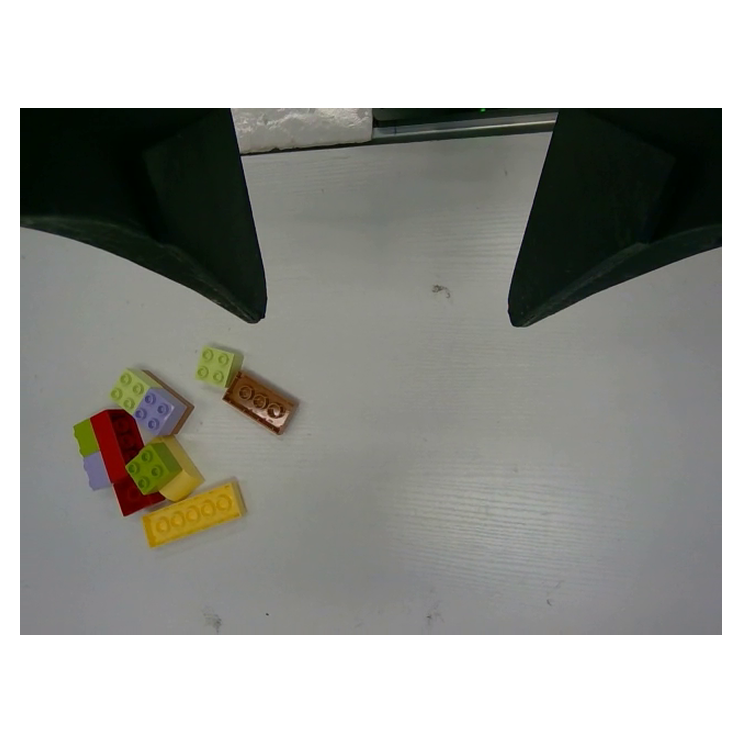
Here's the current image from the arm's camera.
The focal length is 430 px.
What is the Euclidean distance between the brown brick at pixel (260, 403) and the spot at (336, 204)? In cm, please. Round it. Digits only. 19
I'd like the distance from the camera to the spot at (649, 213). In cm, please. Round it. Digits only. 7
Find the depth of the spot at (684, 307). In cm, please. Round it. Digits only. 33
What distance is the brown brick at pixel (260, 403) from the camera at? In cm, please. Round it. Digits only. 38
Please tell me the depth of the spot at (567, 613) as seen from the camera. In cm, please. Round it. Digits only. 33
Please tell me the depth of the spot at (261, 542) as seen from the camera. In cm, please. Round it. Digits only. 38
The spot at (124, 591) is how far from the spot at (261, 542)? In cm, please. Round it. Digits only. 15
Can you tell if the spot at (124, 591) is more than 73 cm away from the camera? nope
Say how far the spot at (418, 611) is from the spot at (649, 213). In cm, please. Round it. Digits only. 36
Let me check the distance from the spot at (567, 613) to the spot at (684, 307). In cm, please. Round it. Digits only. 25
